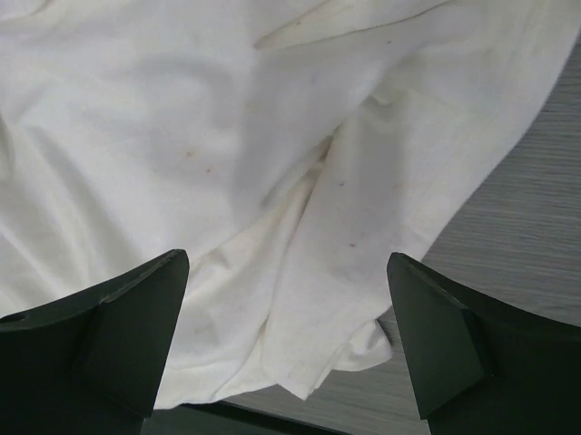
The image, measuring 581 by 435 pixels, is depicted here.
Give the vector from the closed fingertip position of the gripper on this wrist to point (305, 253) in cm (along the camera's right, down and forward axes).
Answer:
(1.2, 0.6, 8.4)

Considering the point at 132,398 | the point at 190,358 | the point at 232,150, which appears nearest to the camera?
the point at 132,398

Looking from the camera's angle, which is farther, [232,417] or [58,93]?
[232,417]

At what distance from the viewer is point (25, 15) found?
0.723 ft

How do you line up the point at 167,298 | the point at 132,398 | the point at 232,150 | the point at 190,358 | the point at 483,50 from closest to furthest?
1. the point at 132,398
2. the point at 167,298
3. the point at 483,50
4. the point at 232,150
5. the point at 190,358

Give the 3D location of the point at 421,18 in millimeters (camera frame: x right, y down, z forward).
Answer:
(64, -98, 174)

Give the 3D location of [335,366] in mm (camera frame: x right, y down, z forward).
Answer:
(32, 110, 261)

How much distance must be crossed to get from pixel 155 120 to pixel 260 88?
2.87 inches

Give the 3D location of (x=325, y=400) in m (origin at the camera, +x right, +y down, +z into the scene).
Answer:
(0.026, 0.143, 0.276)

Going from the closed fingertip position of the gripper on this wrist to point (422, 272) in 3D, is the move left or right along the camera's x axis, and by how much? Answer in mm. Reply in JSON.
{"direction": "right", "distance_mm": 46}

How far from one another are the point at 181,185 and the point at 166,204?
0.019 m

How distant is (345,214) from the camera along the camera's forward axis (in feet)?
0.712

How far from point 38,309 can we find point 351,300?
186mm

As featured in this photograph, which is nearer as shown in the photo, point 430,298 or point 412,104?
point 430,298

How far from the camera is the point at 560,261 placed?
19.9cm

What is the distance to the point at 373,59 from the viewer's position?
0.608 feet

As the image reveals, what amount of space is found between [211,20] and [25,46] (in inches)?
5.15

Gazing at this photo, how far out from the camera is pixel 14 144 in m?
0.258

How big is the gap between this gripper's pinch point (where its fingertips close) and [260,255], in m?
0.095

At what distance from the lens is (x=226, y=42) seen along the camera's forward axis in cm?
19.9

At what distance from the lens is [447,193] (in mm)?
200

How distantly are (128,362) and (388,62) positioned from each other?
0.177 metres

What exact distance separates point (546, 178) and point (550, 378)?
0.545 ft

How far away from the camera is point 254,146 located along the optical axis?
0.708 ft

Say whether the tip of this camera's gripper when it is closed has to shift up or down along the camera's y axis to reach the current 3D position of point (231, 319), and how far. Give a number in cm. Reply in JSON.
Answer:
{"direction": "down", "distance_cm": 5.9}

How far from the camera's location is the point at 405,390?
0.835 feet

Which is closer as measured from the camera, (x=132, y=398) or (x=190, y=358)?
(x=132, y=398)
